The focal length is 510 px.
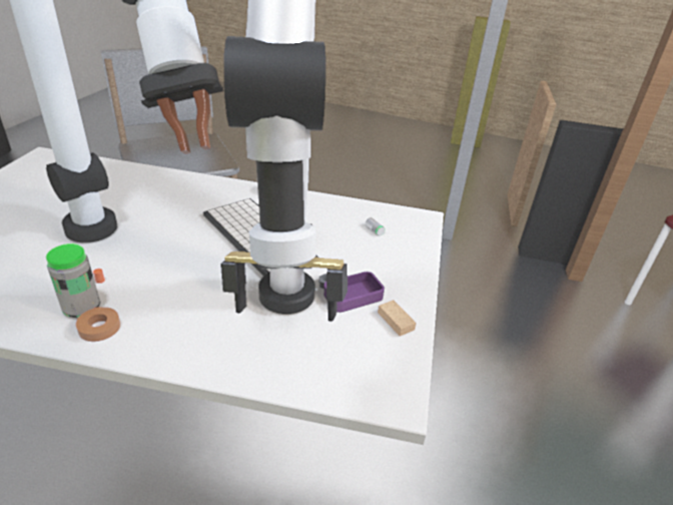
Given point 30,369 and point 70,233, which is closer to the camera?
point 70,233

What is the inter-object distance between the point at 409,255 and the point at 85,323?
2.199 feet

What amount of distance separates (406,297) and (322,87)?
644mm

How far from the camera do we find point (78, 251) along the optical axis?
2.943ft

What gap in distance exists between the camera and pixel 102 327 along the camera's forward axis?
35.59 inches

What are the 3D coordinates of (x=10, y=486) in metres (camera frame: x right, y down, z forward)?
(-0.928, 0.666, 1.487)

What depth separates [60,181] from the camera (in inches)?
40.79

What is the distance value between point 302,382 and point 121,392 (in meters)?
1.168

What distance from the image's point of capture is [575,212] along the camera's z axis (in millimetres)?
2376

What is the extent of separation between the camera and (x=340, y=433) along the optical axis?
1680 mm

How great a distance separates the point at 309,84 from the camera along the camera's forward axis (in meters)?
0.470

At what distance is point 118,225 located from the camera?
1.191 meters

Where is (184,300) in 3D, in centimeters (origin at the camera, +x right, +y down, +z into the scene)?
(-29.4, 9.3, 100.0)

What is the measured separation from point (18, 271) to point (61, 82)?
38.2 cm

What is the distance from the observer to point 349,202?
134.3 cm

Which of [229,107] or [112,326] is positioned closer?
[229,107]

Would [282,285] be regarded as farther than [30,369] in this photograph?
No
